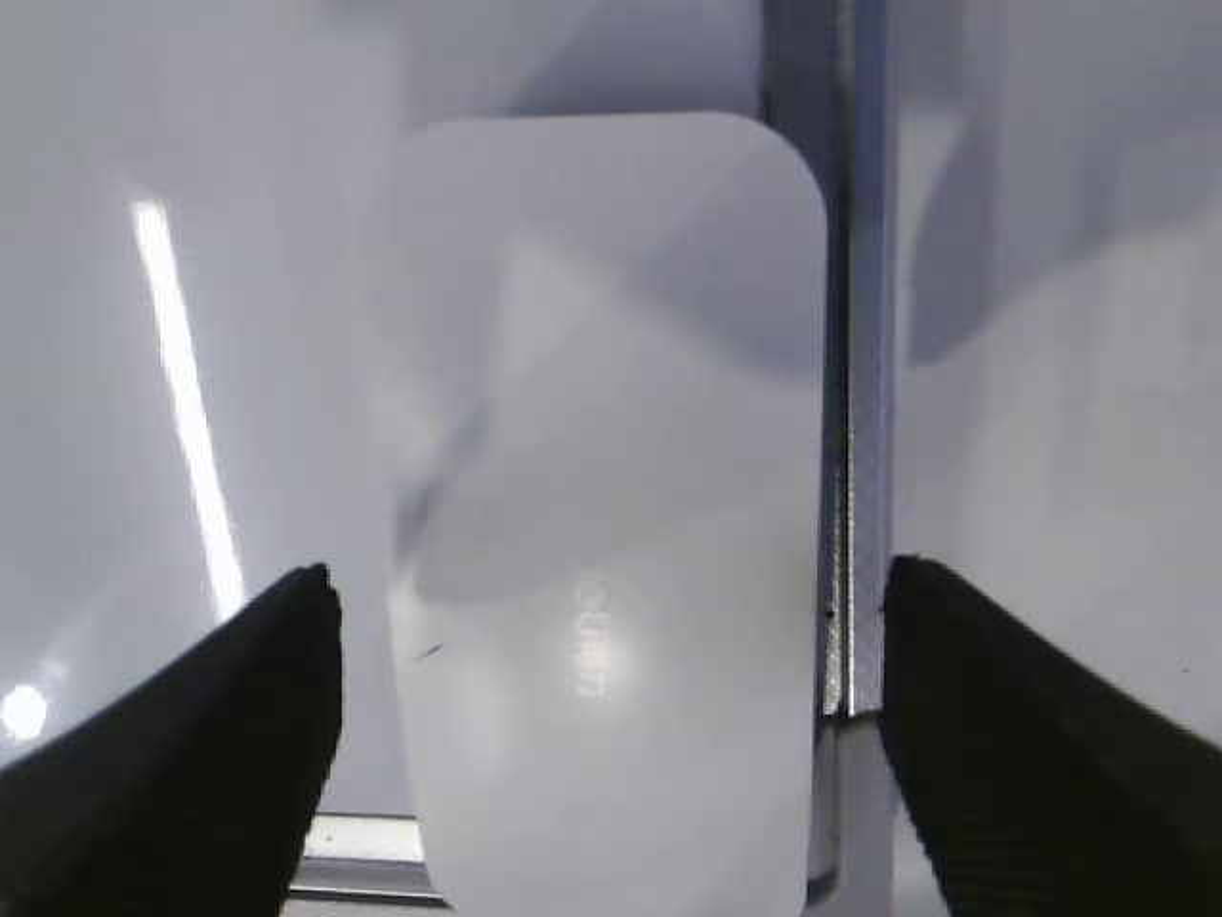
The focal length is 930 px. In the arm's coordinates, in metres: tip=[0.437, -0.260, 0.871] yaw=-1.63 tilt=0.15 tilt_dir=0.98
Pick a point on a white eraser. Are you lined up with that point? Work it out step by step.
White eraser: pixel (611, 518)
Where the gripper would land: (631, 496)
Error right in the picture ~ -0.003 m
Error up in the picture ~ -0.004 m
Picture right, in the arm's axes = (cos(yaw), sin(yaw)) = (cos(-1.63), sin(-1.63)) = (-0.059, -0.998)
Picture up, in the arm's axes = (-sin(yaw), cos(yaw)) = (0.998, -0.059)
Move = error right * picture right + error up * picture up = -0.003 * (-0.059, -0.998) + (-0.004) * (0.998, -0.059) = (-0.004, 0.003) m
New position = tip + move = (0.437, -0.260) + (-0.004, 0.003) = (0.433, -0.257) m
Distance to move = sqrt((-0.004)**2 + 0.003**2) = 0.005 m
Lined up (within 0.02 m)? 0.005 < 0.02, so yes
